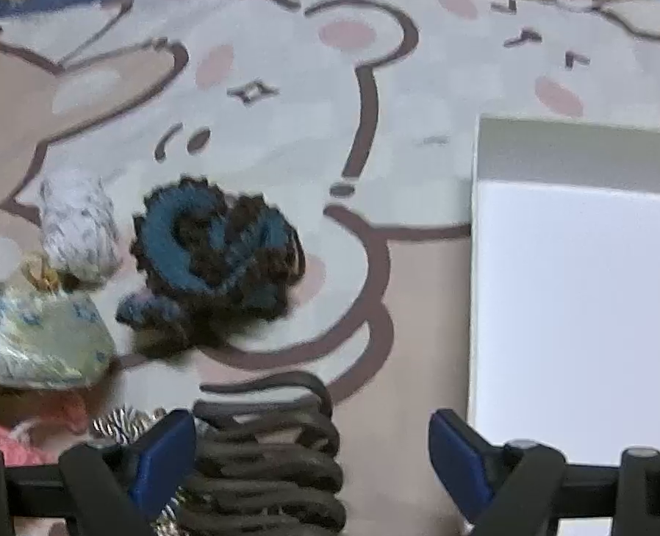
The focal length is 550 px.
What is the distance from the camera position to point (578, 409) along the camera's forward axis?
0.228m

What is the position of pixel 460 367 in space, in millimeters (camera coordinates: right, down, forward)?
(62, 46, 250)

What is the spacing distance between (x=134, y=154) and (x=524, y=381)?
28.3cm

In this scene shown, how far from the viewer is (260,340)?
26.4cm

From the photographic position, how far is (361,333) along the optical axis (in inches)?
10.38

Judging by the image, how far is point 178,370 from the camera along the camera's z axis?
25.9 centimetres

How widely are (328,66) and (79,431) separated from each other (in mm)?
294

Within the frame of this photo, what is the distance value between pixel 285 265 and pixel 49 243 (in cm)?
13.7

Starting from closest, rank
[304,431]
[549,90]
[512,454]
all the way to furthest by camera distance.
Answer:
[512,454] < [304,431] < [549,90]

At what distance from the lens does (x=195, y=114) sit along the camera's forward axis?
1.205 feet

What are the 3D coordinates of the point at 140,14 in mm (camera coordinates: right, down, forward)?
(-174, -237, 448)

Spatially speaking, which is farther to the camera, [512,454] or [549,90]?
[549,90]

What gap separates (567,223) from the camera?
0.941ft

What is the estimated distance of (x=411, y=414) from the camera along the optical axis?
0.239 m

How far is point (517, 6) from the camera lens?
1.355ft

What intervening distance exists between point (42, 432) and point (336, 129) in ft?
0.817

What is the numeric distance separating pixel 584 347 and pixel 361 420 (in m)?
0.115

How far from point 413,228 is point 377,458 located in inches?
5.06

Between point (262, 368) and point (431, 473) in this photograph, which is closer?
point (431, 473)

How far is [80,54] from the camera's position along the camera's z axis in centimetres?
43.8

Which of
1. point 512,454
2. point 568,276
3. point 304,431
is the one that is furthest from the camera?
point 568,276

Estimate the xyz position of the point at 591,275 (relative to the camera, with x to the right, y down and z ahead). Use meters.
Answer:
(0.139, 0.003, 0.267)

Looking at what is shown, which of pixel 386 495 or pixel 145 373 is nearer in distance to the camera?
pixel 386 495
